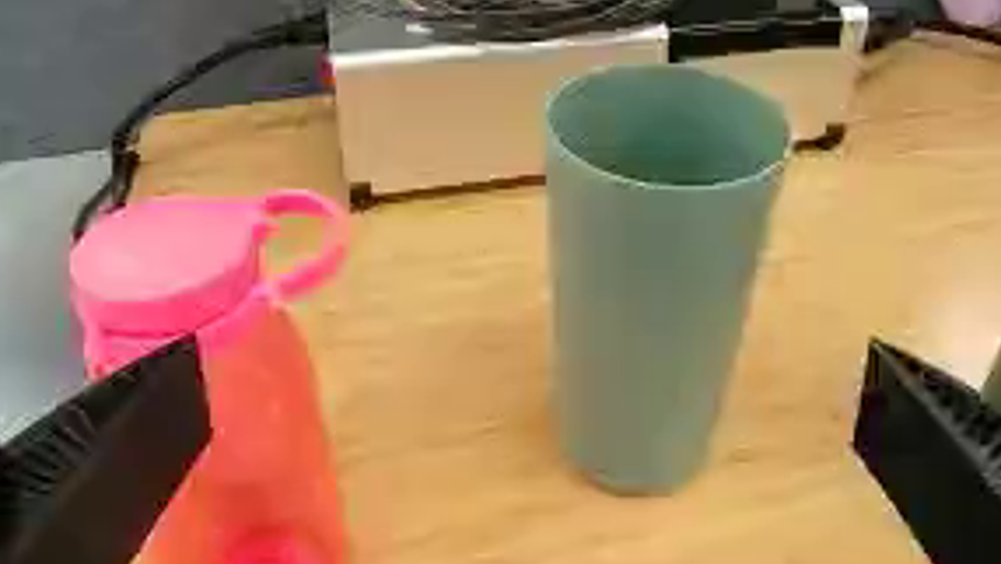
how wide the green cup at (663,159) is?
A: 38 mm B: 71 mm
B

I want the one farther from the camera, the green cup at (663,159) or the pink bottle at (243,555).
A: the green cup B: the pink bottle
A

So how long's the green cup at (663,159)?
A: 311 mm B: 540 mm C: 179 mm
C

